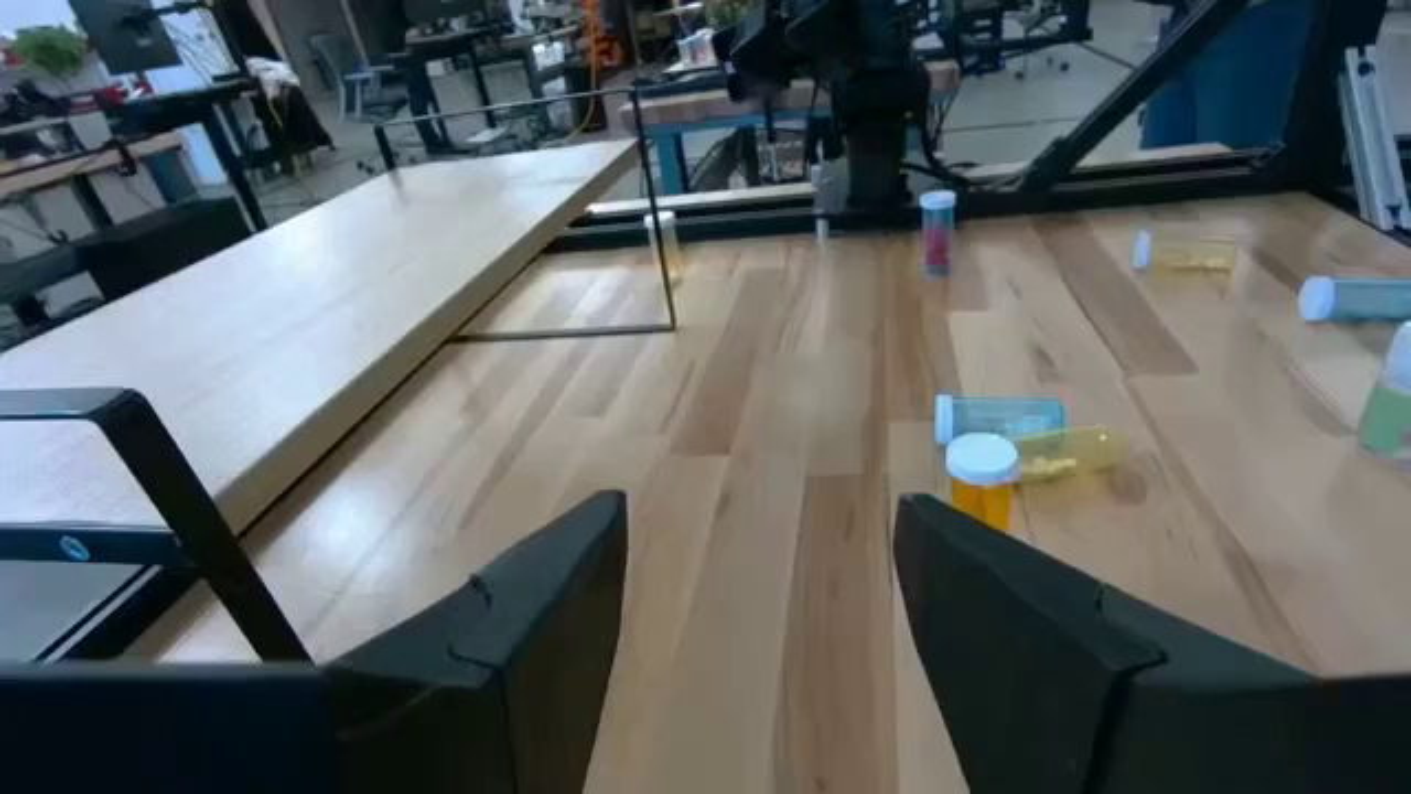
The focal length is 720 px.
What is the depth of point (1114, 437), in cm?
35.8
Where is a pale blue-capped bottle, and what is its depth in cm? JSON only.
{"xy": [1010, 417], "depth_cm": 36.8}
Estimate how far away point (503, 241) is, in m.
0.324
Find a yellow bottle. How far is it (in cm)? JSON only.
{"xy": [1074, 451], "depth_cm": 35.5}
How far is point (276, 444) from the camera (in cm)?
18.9
